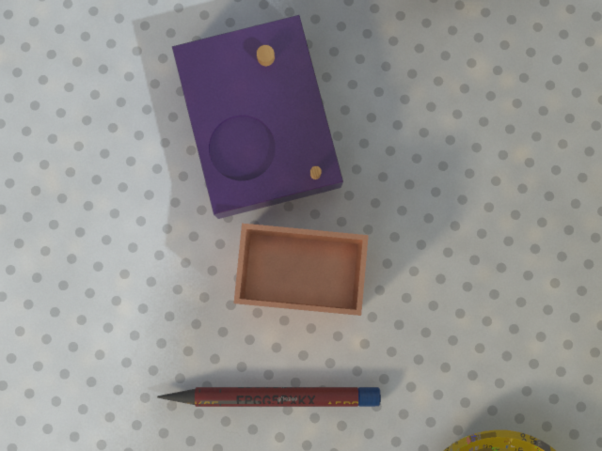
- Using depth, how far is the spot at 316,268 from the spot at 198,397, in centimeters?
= 11
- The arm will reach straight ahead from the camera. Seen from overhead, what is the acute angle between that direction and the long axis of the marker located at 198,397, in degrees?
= 90
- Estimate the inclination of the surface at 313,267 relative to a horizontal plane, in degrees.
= 0
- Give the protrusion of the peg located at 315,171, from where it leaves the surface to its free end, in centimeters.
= 1
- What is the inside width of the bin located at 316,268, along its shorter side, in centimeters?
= 4
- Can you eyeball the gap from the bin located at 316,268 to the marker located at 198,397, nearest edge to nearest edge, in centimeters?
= 4
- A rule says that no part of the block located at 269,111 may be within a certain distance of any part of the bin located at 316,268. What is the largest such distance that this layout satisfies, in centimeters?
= 1
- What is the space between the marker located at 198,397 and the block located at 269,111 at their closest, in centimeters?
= 10
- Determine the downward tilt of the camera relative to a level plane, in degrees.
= 85
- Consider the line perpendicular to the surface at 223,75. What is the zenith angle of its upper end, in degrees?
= 0
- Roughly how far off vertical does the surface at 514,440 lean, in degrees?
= 31
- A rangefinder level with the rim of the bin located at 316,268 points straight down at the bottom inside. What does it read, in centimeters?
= 4
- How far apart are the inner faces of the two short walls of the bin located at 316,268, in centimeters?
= 7
